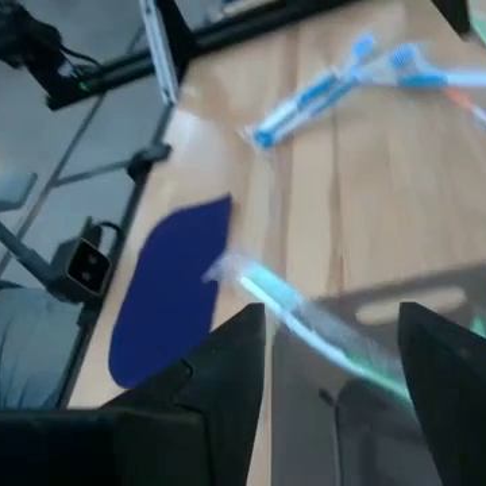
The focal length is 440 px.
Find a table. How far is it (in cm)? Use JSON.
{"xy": [421, 189], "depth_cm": 35.4}
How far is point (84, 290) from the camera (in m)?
0.39
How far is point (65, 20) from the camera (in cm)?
394.2
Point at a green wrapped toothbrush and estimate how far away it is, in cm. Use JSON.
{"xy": [313, 328], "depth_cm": 21.8}
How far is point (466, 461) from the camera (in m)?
0.07
